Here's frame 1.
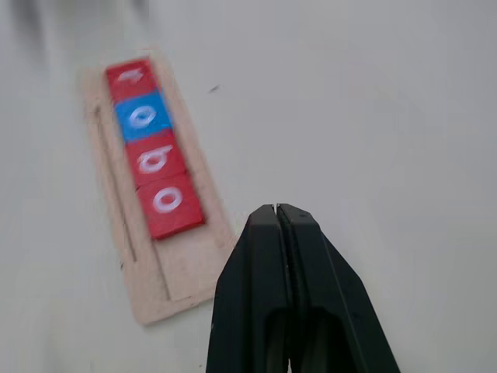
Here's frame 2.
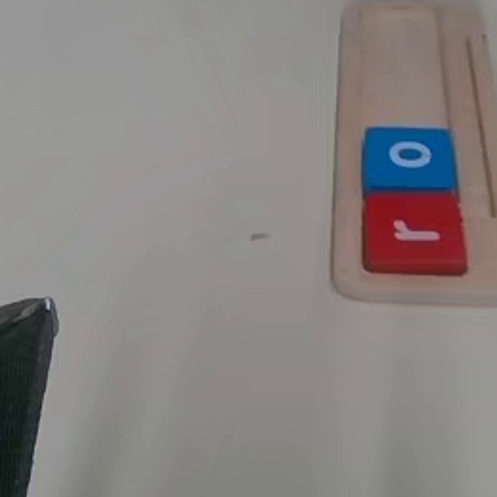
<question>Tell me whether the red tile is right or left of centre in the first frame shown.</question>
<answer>left</answer>
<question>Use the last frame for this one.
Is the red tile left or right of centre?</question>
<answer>right</answer>
